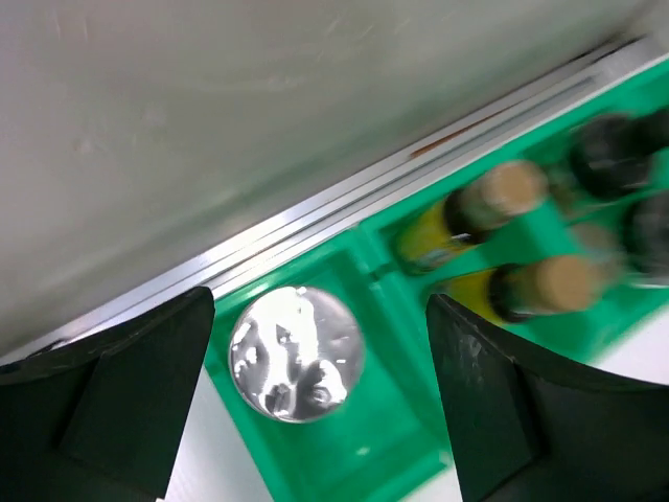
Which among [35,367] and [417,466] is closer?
[35,367]

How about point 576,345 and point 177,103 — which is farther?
point 576,345

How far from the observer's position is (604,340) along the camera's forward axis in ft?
0.98

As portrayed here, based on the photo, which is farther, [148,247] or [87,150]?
[148,247]

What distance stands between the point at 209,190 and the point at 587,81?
1.405 feet

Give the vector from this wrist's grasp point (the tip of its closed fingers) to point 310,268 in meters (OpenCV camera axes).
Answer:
(-0.010, -0.008, 0.129)

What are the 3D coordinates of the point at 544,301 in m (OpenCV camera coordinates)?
(0.102, 0.023, 0.199)

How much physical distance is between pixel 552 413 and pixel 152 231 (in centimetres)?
27.7

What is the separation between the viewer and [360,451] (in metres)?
0.31

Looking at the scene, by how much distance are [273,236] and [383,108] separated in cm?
14.4

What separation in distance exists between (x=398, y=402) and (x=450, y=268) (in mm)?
119

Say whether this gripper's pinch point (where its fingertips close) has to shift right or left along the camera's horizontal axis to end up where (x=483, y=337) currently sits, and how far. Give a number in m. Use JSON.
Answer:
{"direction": "right", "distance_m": 0.042}

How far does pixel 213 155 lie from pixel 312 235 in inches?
5.80

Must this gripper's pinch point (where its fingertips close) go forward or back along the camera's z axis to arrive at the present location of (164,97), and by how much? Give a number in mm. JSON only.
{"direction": "forward", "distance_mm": 26}

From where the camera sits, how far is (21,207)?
0.621 ft

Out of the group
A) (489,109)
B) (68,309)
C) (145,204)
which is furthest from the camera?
(489,109)

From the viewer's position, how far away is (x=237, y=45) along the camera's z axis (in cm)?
17.0

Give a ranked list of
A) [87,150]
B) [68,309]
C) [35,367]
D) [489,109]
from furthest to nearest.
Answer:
[489,109]
[68,309]
[87,150]
[35,367]

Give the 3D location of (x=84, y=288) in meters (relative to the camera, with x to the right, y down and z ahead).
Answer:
(-0.187, 0.025, 0.304)

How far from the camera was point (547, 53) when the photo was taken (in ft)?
1.32

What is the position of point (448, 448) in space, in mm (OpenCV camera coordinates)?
(78, 132, 279)

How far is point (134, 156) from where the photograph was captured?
0.20 m

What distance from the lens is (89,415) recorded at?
0.257 ft

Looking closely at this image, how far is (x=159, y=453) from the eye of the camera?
0.11 meters

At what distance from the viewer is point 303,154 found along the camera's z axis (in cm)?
31.0

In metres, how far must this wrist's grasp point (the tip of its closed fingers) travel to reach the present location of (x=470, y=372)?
0.06

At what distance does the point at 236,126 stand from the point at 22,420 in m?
0.19
